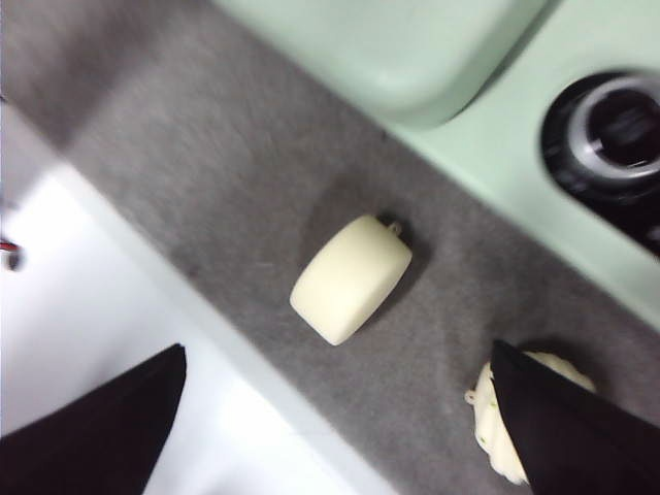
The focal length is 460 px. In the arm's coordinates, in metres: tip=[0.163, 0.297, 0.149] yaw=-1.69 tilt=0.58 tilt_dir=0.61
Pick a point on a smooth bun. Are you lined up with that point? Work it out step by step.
Smooth bun: at (351, 277)
Going straight down, the gripper lands at: (435, 317)
Gap right in the image ≈ -0.030 m
Gap up in the image ≈ 0.021 m
Image right, in the arm's axes = (cos(yaw), sin(yaw)) = (cos(-1.69), sin(-1.69)) = (-0.119, -0.993)
Image up, in the arm's axes = (-sin(yaw), cos(yaw)) = (0.993, -0.119)
Move = gap right * image right + gap up * image up = -0.030 * (-0.119, -0.993) + 0.021 * (0.993, -0.119) = (0.024, 0.027) m
Goal = tip + move = (0.163, 0.297) + (0.024, 0.027) = (0.187, 0.324) m
Distance to move = sqrt(0.024^2 + 0.027^2) = 0.036 m
Lined up (within 0.02 m)? 0.036 >= 0.02, so no
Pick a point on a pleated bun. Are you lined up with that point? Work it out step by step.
Pleated bun: at (494, 428)
Going straight down, the gripper lands at: (435, 317)
Gap right in the image ≈ 0.030 m
Gap up in the image ≈ -0.043 m
Image right, in the arm's axes = (cos(yaw), sin(yaw)) = (cos(-1.69), sin(-1.69)) = (-0.119, -0.993)
Image up, in the arm's axes = (-sin(yaw), cos(yaw)) = (0.993, -0.119)
Move = gap right * image right + gap up * image up = 0.030 * (-0.119, -0.993) + (-0.043) * (0.993, -0.119) = (-0.046, -0.025) m
Goal = tip + move = (0.163, 0.297) + (-0.046, -0.025) = (0.117, 0.272) m
Distance to move = sqrt((-0.046)^2 + (-0.025)^2) = 0.052 m
Lined up (within 0.02 m)? 0.052 >= 0.02, so no
